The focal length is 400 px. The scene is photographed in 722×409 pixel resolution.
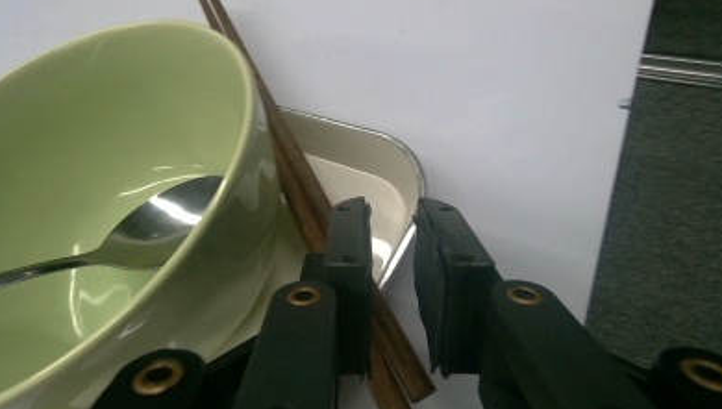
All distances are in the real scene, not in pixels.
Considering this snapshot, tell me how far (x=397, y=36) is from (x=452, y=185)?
0.098 m

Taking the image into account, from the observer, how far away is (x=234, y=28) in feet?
0.784

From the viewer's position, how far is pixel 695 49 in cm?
98.7

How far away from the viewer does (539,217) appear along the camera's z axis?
0.138m

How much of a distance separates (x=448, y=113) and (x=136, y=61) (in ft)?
0.397

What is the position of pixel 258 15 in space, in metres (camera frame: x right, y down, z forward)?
(-0.064, -0.117, 0.249)

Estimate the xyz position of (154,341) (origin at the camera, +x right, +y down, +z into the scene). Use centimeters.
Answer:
(-4.4, 2.9, 8.5)

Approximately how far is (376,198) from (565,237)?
0.066 meters

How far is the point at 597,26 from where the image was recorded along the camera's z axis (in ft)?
0.591

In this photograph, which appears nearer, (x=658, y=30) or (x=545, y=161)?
(x=545, y=161)

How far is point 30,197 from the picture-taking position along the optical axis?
0.471ft

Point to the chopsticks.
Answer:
[323,215]

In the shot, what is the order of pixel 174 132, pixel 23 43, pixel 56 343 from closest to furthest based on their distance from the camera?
1. pixel 56 343
2. pixel 174 132
3. pixel 23 43

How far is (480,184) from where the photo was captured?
0.151 metres

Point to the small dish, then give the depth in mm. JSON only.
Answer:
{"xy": [373, 171], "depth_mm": 160}

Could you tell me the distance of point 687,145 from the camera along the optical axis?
2.837 ft

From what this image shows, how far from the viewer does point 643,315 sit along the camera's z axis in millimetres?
716

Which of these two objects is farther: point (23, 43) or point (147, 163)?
point (23, 43)

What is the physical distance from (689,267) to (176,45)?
91.6 centimetres
